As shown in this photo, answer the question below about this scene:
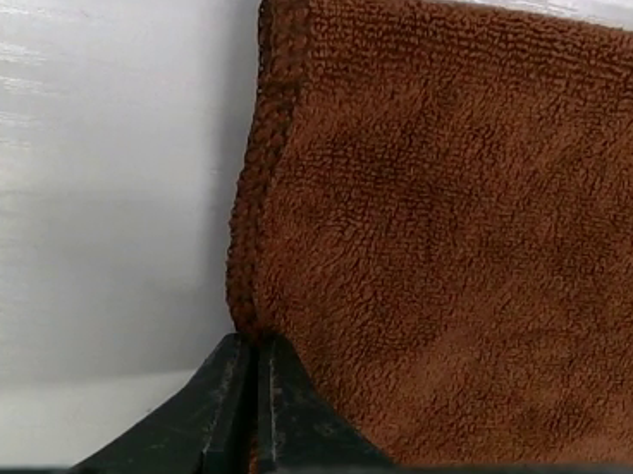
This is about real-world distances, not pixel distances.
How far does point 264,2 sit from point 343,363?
72 millimetres

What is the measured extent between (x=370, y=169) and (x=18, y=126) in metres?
0.063

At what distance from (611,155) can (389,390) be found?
66 millimetres

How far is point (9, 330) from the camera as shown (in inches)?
5.14

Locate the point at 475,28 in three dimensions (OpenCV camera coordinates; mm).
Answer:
(27, -36, 120)

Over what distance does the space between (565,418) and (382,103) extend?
95 mm

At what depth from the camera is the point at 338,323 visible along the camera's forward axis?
136 millimetres

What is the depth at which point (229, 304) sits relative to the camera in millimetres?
135

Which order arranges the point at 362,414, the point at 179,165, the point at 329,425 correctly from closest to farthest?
the point at 329,425 → the point at 179,165 → the point at 362,414

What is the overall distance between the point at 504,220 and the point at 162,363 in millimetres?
77

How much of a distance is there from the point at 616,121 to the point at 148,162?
0.090 metres

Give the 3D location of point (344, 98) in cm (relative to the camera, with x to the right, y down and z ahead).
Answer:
(0.5, -2.4, 11.8)

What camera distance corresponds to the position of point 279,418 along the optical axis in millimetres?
94

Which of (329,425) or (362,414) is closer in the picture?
(329,425)

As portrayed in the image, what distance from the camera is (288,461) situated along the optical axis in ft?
0.255

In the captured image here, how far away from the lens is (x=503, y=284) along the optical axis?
14.4 cm

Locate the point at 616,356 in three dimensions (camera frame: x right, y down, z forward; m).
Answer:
(0.071, 0.029, 0.161)

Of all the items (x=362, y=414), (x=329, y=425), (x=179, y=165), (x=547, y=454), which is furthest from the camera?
(x=547, y=454)

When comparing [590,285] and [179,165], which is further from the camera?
[590,285]

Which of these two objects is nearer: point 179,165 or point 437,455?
point 179,165

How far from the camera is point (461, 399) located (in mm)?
154

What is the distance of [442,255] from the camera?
5.40 inches

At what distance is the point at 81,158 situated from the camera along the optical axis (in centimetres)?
12.0
